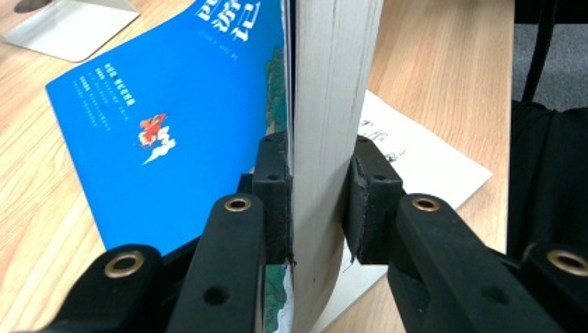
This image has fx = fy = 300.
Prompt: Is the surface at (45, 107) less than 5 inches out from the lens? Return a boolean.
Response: False

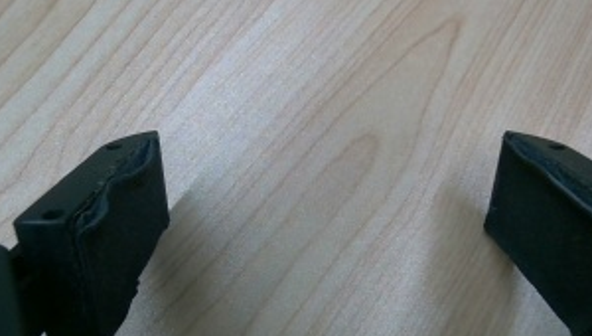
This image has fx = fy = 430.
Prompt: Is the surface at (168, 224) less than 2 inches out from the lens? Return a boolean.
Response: False

